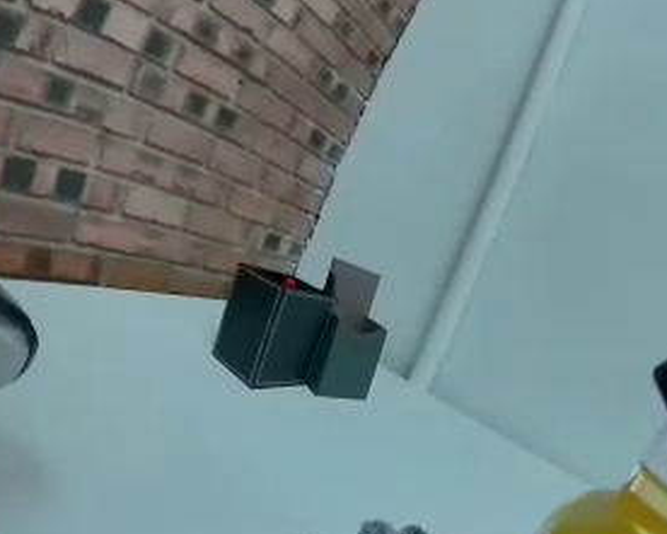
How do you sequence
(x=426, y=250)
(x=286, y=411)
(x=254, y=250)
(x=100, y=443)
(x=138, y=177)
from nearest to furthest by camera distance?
(x=100, y=443) < (x=286, y=411) < (x=138, y=177) < (x=426, y=250) < (x=254, y=250)

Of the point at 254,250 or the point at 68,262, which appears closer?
the point at 68,262

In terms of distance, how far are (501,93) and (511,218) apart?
0.258 m

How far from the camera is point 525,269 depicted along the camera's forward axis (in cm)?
55.0

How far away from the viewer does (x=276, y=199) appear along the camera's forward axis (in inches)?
30.41

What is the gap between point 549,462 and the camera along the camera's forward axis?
17.44 inches

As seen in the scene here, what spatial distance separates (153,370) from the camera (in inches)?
13.39

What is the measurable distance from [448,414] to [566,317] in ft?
0.793

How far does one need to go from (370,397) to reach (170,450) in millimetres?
291

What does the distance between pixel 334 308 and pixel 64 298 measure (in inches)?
13.46

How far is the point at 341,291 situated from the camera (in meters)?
0.459

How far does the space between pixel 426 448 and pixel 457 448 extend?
0.190 ft

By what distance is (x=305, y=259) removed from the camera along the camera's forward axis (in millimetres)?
856

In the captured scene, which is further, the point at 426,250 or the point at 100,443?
the point at 426,250

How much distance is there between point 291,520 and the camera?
200 millimetres

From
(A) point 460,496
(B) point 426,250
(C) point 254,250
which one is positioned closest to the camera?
(A) point 460,496

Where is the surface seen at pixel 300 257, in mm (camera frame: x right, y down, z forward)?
(-75, -23, 867)

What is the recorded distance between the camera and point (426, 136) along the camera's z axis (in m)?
0.729

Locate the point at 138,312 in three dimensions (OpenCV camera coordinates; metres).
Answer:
(-0.259, 0.051, 0.468)

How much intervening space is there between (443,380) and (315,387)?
0.932 ft

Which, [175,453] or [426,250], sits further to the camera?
[426,250]

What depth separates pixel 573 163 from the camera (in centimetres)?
53.9

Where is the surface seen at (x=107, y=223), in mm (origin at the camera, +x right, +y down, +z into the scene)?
(-351, -80, 555)
